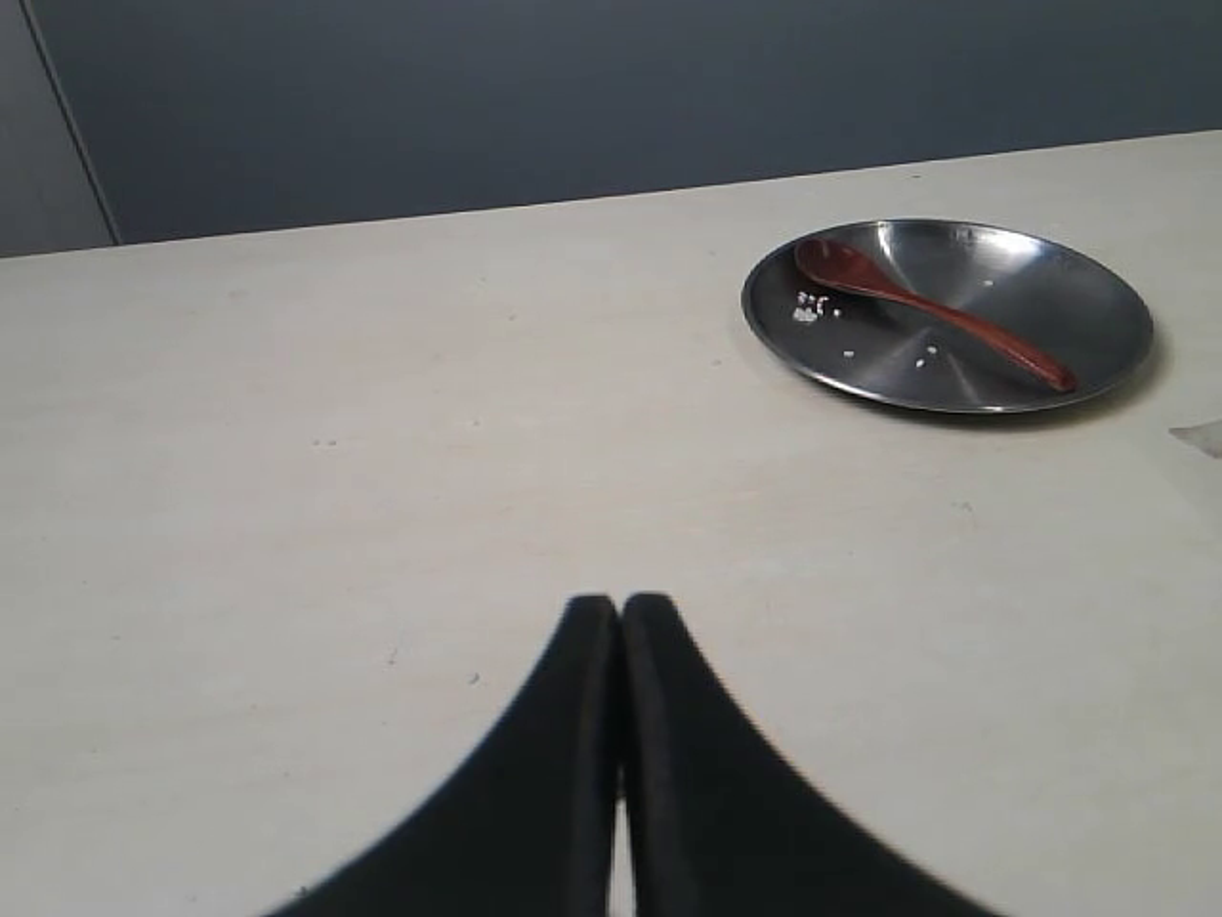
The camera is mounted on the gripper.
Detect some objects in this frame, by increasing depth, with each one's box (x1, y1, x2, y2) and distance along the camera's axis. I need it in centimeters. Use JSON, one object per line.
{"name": "dark metal plate", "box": [743, 220, 1153, 413], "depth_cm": 48.8}
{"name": "red spoon", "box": [794, 239, 1077, 392], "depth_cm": 52.7}

